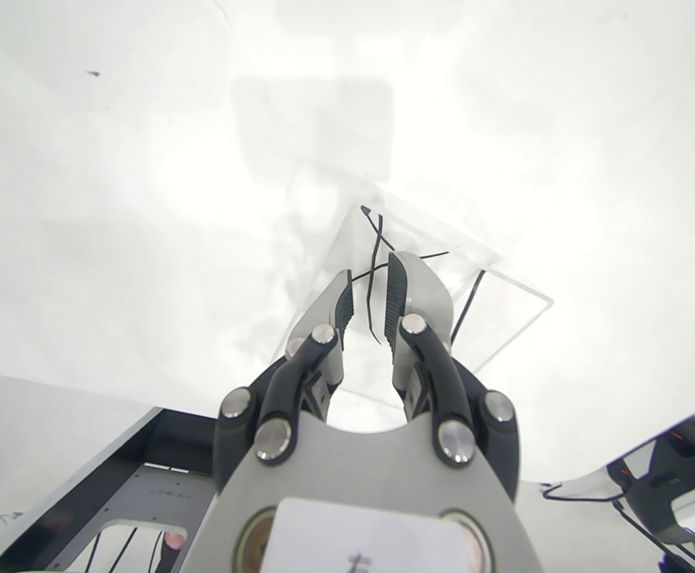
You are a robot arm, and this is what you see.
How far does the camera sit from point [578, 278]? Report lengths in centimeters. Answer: That's 13.9 centimeters.
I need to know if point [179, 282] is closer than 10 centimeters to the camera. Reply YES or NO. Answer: NO
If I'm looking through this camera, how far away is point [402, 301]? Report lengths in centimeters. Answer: 9.8 centimeters.
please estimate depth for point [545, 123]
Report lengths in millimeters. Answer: 103 millimeters.
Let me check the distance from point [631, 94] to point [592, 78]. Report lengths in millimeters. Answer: About 19 millimeters apart.
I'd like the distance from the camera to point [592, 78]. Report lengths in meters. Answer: 0.095 meters, roughly.
